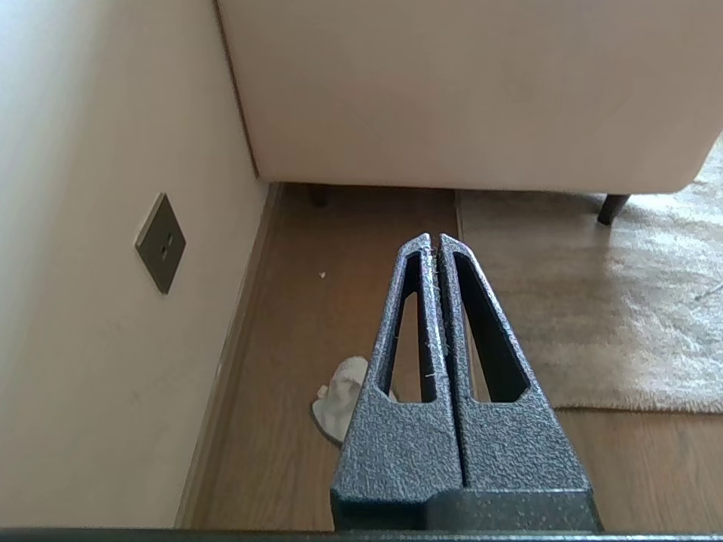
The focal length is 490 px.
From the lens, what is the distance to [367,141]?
0.875m

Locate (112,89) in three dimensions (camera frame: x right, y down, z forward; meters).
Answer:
(-0.225, -0.165, 0.459)

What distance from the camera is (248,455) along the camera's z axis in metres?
0.771

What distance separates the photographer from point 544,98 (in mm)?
790

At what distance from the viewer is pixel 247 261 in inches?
36.30

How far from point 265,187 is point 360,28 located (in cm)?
40.8

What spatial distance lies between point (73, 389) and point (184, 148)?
1.056ft

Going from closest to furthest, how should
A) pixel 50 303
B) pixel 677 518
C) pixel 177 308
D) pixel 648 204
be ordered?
pixel 50 303, pixel 177 308, pixel 677 518, pixel 648 204

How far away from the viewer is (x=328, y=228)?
1.084 m

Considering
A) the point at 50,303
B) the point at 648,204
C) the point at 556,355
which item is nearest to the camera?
the point at 50,303

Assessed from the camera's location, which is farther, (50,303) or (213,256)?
(213,256)

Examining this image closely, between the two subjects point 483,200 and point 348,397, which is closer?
point 348,397

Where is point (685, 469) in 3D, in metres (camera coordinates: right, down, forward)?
(0.512, 0.314, 0.733)

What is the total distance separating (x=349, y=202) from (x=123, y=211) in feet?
2.262

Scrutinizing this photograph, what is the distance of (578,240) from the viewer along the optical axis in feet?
3.408

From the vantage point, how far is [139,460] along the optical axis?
54.4cm

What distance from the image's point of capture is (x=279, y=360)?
2.876ft

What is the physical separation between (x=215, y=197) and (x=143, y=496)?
0.404m

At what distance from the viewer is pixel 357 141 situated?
2.877ft

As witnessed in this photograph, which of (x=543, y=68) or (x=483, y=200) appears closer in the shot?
(x=543, y=68)

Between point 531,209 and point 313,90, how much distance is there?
0.569m

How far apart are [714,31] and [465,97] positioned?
0.371 metres

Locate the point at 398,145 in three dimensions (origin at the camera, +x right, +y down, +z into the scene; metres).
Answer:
(0.066, -0.223, 0.879)
